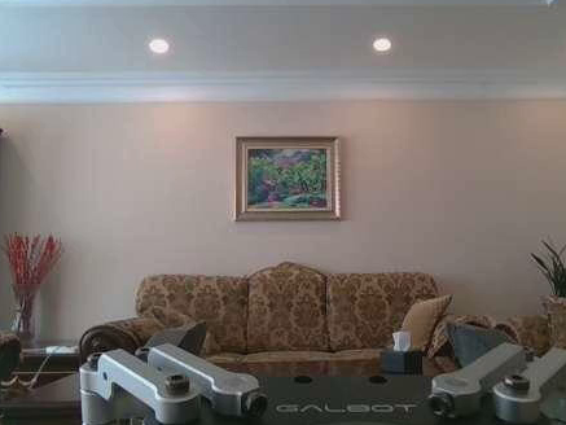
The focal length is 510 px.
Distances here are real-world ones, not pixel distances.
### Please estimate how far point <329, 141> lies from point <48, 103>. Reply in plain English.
Approximately 2.18 m.

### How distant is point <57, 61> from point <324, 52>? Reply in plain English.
roughly 1.96 m

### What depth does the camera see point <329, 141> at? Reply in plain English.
3.87 m, roughly.

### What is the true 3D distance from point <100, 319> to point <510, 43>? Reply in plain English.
Straight line: 3.50 m.

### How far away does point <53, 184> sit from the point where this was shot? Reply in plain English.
Point <53, 184> sits about 3.86 m away.

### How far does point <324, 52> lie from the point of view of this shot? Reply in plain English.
3.63 m or so.

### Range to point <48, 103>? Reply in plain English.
It's about 3.96 m away.

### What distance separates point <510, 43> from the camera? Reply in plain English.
Around 3.50 m.

